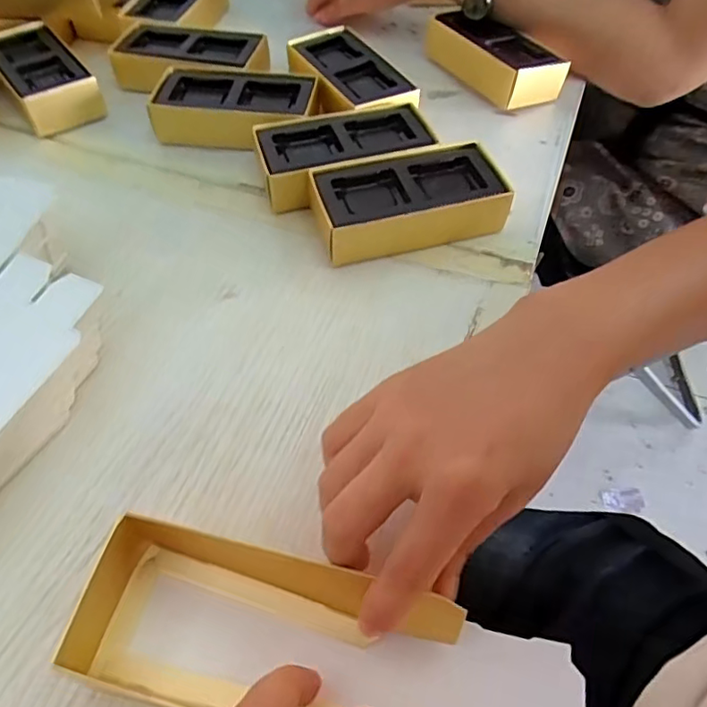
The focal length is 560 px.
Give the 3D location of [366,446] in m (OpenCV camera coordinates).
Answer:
(0.005, 0.034, 0.209)

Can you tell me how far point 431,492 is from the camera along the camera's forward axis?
186 mm

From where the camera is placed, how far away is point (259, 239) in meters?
0.36

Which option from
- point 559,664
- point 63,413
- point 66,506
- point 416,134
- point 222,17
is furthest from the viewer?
point 222,17

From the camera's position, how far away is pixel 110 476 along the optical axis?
0.26 metres

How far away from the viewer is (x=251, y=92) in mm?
422

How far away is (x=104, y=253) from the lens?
1.133 feet

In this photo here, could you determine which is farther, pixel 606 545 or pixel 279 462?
pixel 606 545

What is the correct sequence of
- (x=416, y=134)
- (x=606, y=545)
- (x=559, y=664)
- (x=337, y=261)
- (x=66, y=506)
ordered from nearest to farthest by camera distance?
(x=559, y=664) → (x=66, y=506) → (x=337, y=261) → (x=416, y=134) → (x=606, y=545)

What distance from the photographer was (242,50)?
47.0 centimetres

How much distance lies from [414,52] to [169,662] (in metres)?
0.52

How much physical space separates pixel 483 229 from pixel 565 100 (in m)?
0.19

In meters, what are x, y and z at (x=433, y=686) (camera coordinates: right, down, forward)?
(0.030, 0.126, 0.214)

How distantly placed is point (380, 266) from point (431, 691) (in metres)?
0.23

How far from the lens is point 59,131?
418mm

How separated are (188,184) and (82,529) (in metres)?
0.25

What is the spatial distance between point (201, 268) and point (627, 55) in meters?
0.39

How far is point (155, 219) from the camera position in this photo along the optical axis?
37.4 centimetres

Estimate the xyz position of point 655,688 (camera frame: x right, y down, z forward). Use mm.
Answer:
(174, 193, 327)

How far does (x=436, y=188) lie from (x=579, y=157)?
471 millimetres

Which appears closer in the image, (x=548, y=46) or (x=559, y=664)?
(x=559, y=664)

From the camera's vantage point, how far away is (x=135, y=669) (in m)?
0.21

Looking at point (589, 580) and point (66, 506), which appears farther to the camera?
point (589, 580)
